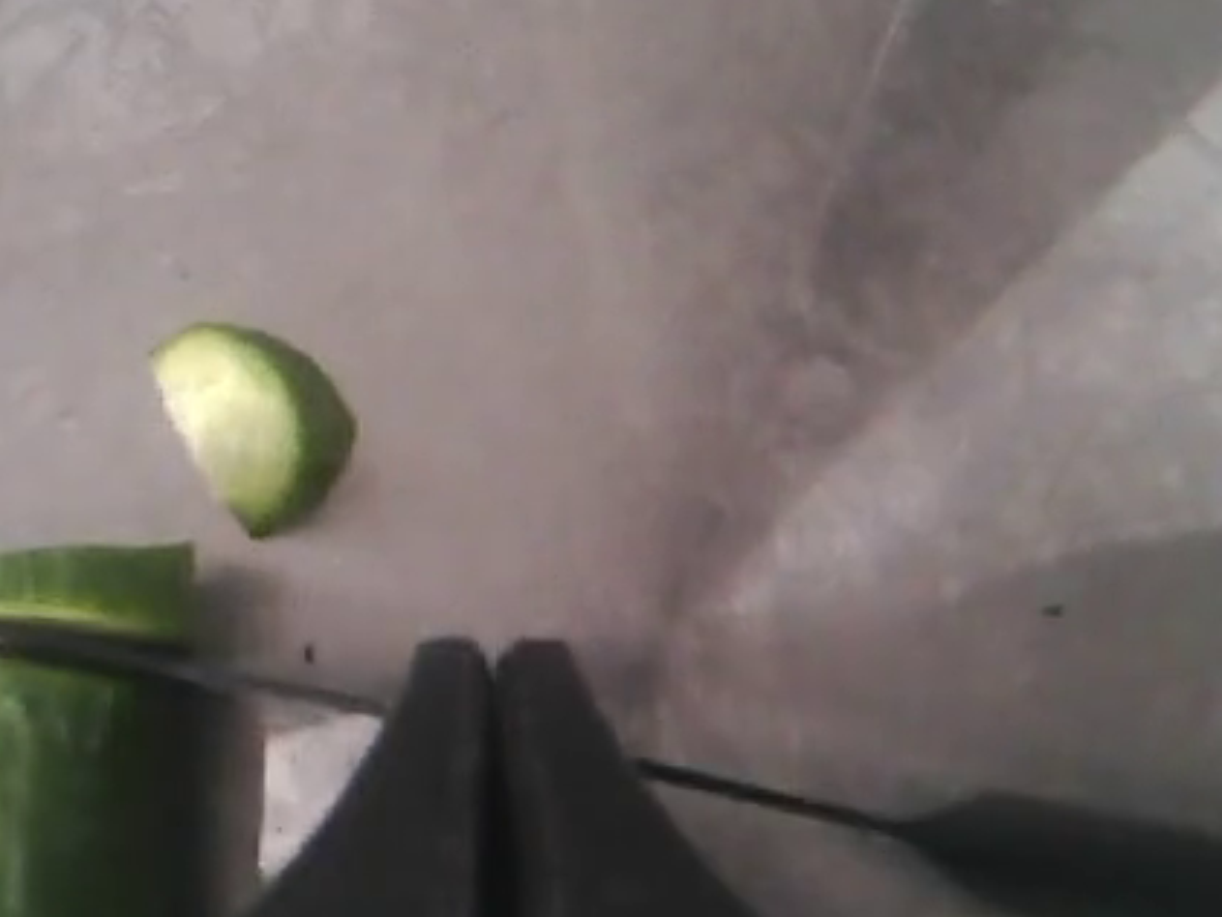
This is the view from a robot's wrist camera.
To shove the vegetable at column 262, row 419 toward the middle of the image, which side of it do you press on, left or right?
A) left
B) right
Answer:
A
If I put my fingers on the left side of the thin blade at column 76, row 648, from the camera's view, are they between the thin blade at column 76, row 648 and the vegetable at column 262, row 419?
A) no
B) yes
Answer:
A
